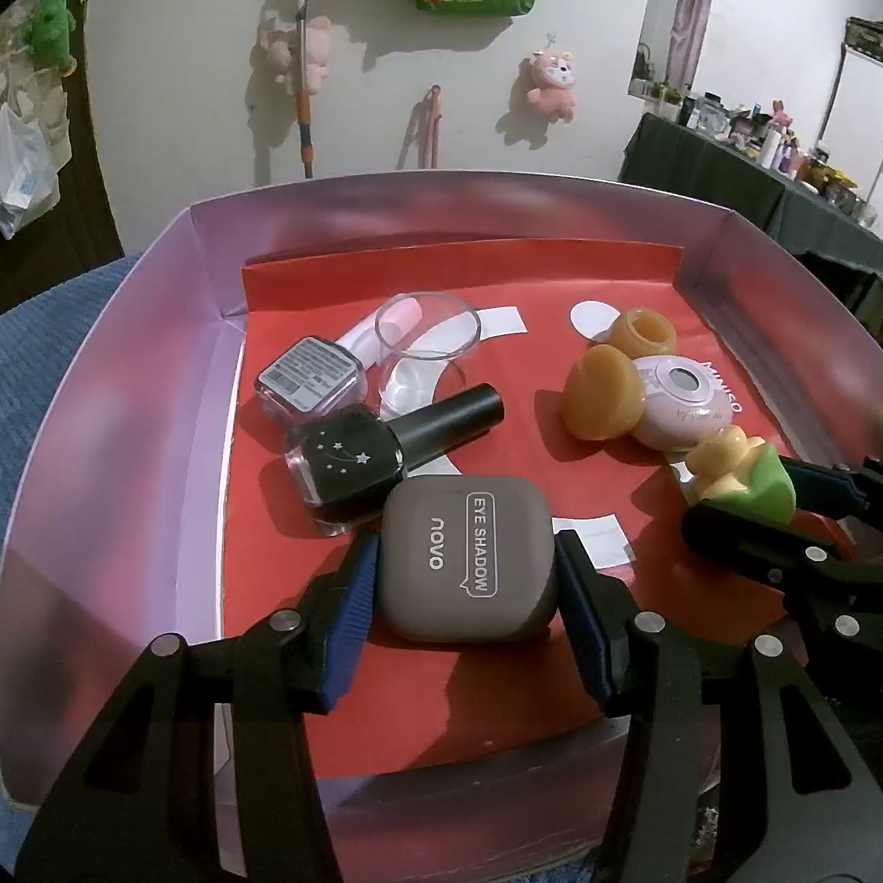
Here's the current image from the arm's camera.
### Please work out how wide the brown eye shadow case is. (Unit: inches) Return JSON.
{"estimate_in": 1.8}

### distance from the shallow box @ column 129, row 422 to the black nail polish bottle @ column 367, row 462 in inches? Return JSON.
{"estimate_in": 3.2}

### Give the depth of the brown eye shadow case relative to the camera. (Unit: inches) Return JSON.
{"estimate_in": 4.1}

